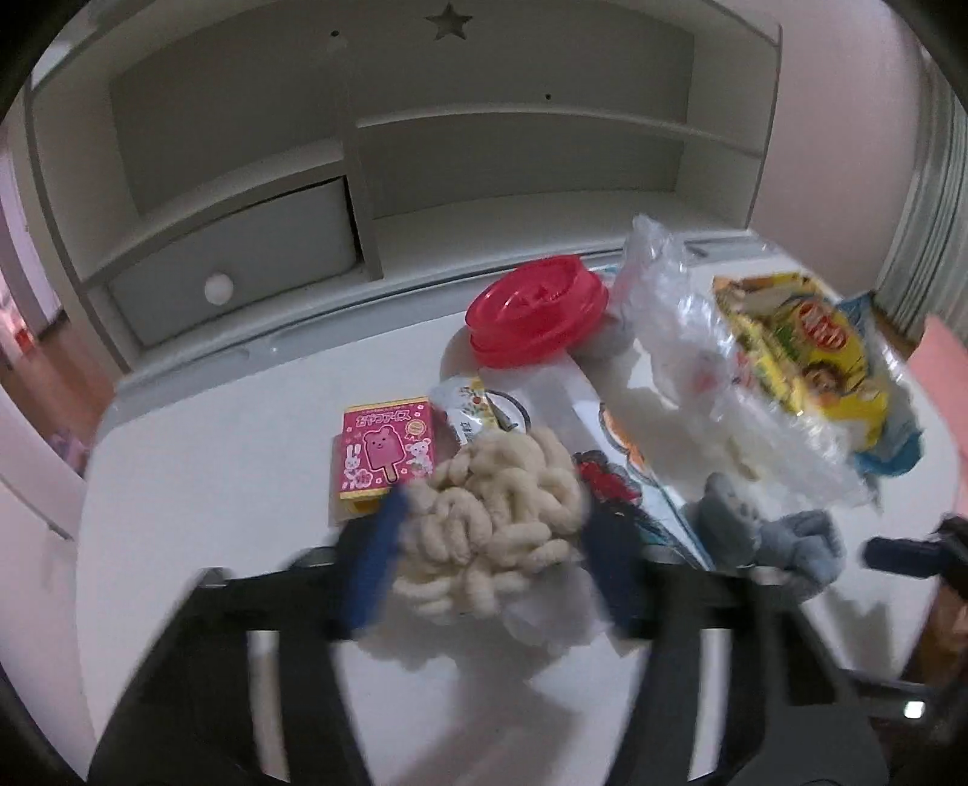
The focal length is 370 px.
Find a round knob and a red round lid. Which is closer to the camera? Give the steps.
Round knob: at (218, 289), depth ≈ 22.4 cm
Red round lid: at (536, 312), depth ≈ 17.4 cm
Comparison: 17.4 < 22.4
Answer: red round lid
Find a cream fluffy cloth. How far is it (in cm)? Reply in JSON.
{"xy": [509, 502], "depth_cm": 10.2}
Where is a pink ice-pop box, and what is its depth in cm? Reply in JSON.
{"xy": [388, 454], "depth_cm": 15.2}
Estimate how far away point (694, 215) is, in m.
0.40
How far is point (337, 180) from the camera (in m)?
0.22
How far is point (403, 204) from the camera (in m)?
0.37
